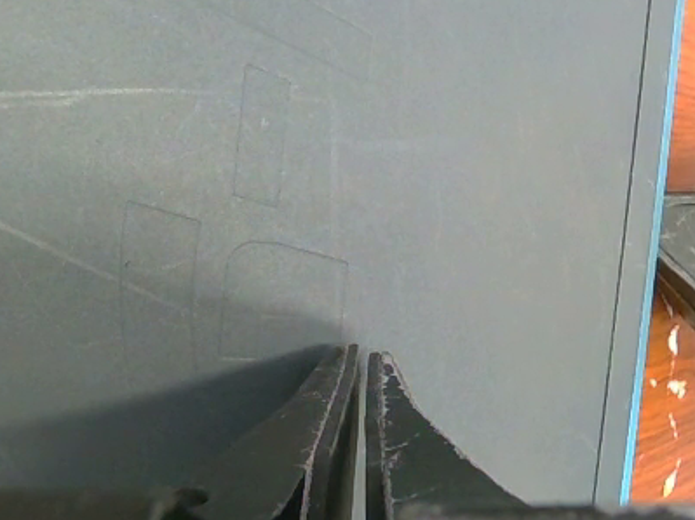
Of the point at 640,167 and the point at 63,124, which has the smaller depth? The point at 63,124
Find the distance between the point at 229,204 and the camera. 13.2 cm
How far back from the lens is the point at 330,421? 10.3 cm
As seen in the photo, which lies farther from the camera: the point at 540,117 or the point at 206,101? The point at 540,117
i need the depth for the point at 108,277 12.0 cm
